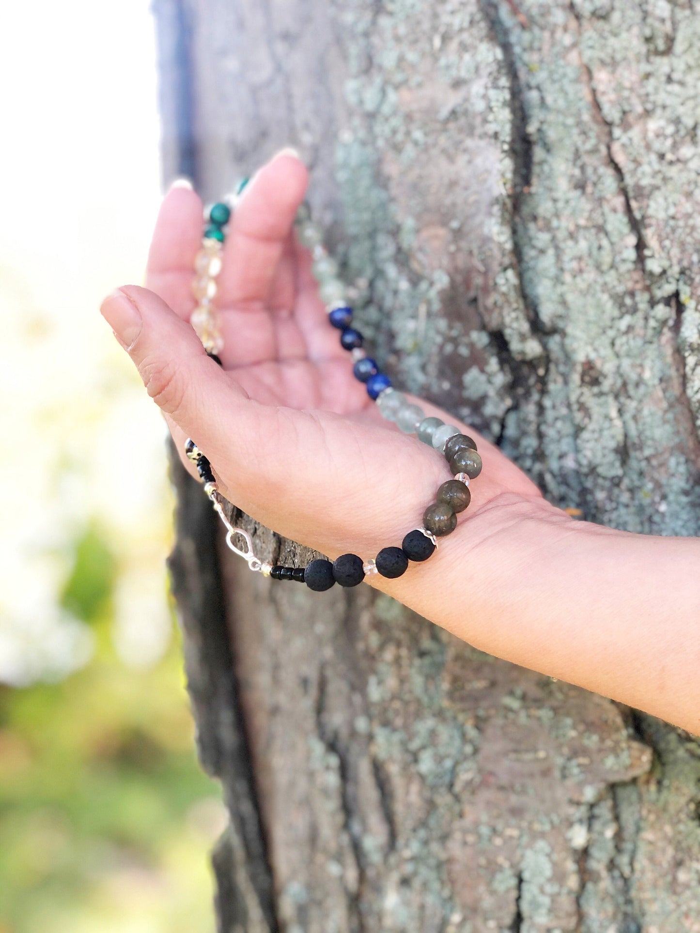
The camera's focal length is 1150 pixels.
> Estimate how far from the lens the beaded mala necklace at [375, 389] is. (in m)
0.408
